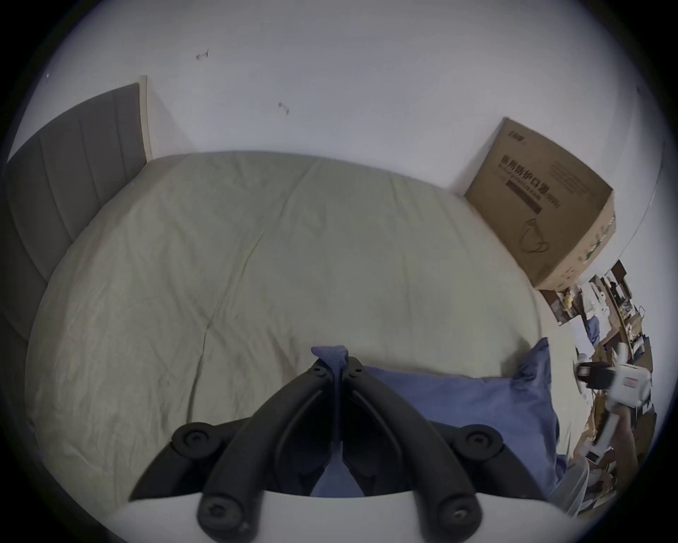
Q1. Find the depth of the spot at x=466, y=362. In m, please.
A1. 0.263 meters

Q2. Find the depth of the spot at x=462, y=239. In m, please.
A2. 0.521 meters

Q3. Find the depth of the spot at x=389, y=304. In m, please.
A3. 0.305 meters

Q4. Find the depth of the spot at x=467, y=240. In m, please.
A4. 0.528 meters

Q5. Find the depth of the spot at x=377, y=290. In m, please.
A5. 0.318 meters

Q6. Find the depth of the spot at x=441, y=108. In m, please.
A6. 0.550 meters

